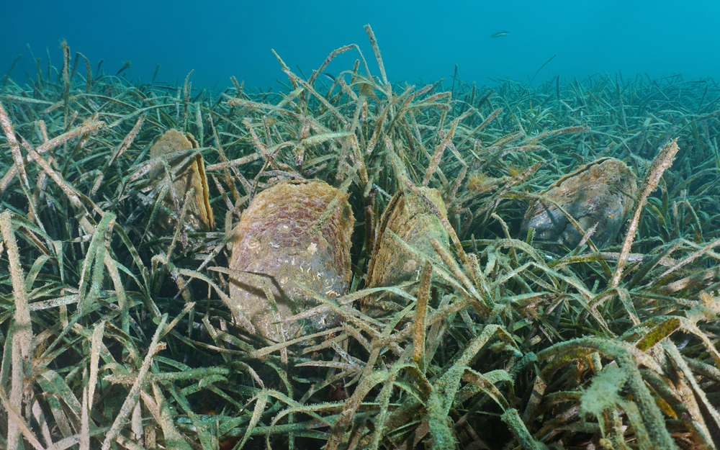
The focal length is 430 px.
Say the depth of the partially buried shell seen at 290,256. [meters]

~0.579 m

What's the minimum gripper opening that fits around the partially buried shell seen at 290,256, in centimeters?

~16.7 cm

